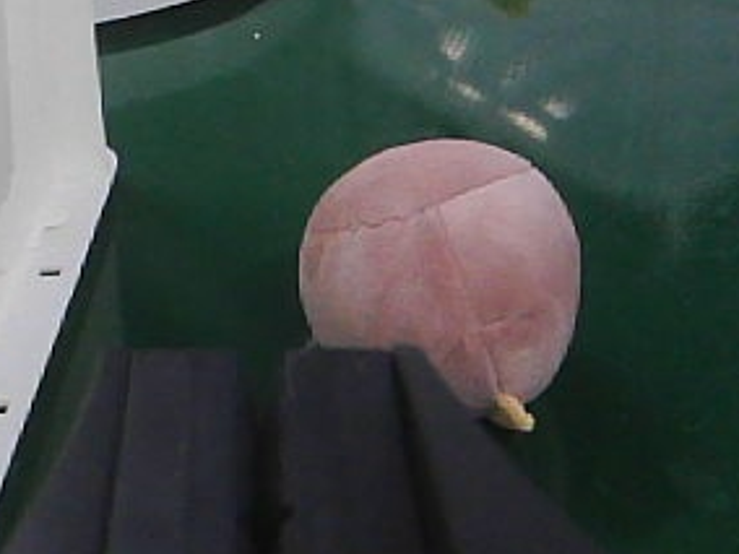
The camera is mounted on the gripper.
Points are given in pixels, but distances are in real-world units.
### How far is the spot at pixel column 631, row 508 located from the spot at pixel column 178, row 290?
Around 17 centimeters, point to point.

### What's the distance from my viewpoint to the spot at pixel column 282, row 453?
10 centimeters.

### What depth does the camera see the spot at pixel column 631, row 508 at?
Maybe 36 centimeters.

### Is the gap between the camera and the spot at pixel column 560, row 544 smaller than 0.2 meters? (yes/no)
yes

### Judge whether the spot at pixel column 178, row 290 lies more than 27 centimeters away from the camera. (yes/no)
yes

